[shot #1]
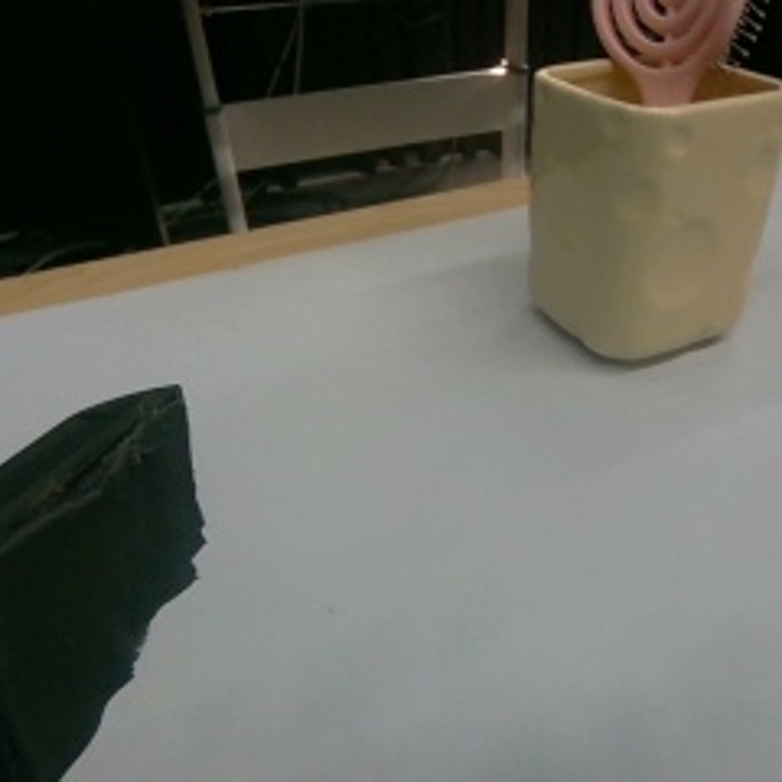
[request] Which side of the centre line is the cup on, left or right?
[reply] right
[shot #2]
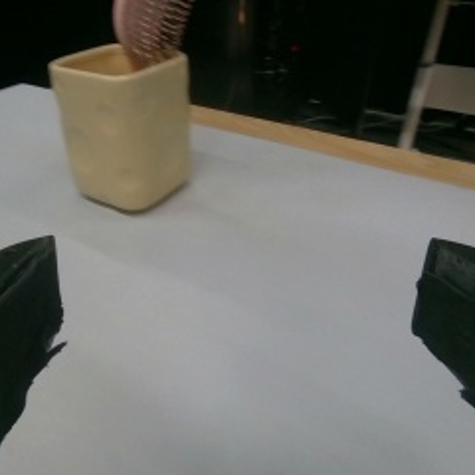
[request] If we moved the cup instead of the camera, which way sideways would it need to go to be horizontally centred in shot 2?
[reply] right
